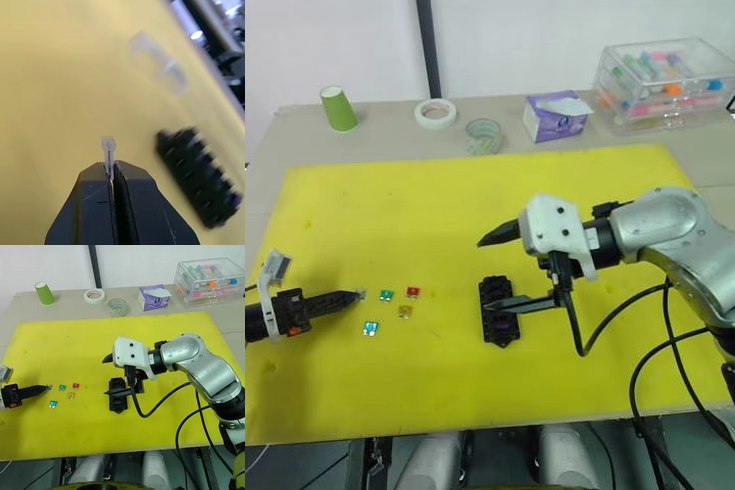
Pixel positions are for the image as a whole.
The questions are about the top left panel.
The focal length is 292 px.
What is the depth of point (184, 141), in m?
0.27
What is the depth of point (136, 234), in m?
0.06
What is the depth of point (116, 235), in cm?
6.3
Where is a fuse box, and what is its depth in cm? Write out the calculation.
Position in the image: (197, 186)
Edge pixels: (172, 133), (228, 218)
Size in the image = √((228 − 172)² + (218 − 133)²) = 102 px
True size ≈ 9.3 cm
Distance = focal length × true size / size in the image = 292 × 9.3 / 102 = 26.6 cm
